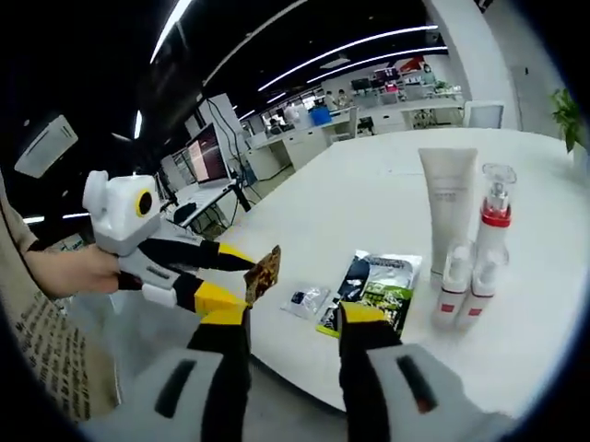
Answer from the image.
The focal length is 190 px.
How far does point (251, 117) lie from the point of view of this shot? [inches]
Somewhere near 202.5 inches.
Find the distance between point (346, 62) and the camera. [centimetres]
392.4 centimetres or so.
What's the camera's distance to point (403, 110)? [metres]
It's 1.742 metres away.
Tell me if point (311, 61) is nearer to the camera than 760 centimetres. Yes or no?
Yes
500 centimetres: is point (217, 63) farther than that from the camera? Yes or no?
No
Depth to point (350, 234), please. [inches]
Roughly 15.3 inches from the viewpoint.
